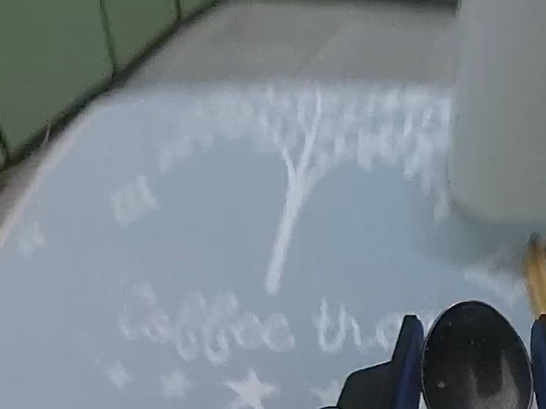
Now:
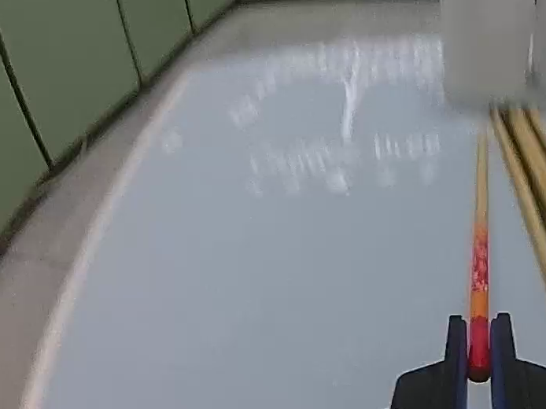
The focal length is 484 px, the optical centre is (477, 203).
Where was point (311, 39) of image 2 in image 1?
[302, 41]
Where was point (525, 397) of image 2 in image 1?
on the gripper
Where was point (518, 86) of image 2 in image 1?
out of view
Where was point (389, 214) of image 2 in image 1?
out of view
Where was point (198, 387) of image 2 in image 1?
out of view
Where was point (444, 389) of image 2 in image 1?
on the gripper
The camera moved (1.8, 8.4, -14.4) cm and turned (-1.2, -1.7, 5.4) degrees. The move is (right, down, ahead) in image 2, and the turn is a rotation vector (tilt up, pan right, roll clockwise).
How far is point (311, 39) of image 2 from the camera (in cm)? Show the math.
In image 1: (302, 41)
Lens distortion: too large to triangulate
Depth: about 169.7 cm
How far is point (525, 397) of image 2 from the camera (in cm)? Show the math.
In image 1: it moves with the camera, so can't triangulate
Depth: about 8.4 cm
